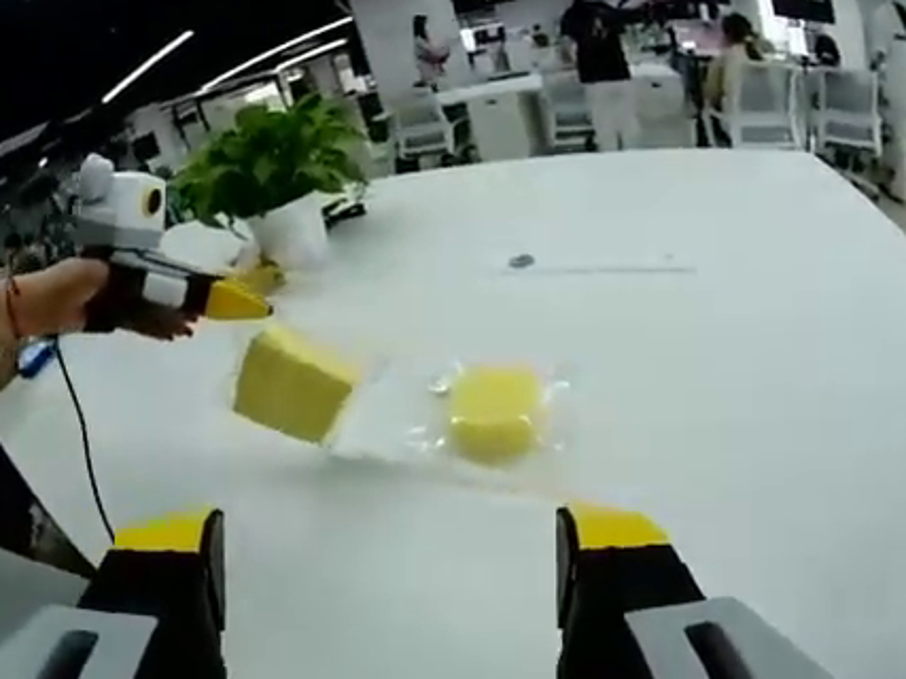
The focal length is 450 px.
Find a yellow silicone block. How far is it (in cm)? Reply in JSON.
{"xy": [293, 387], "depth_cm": 33.7}
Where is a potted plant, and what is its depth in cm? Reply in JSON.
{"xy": [266, 170], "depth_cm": 66.6}
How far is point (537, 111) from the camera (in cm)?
298.3
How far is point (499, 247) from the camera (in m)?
0.688
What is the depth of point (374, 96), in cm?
499.5
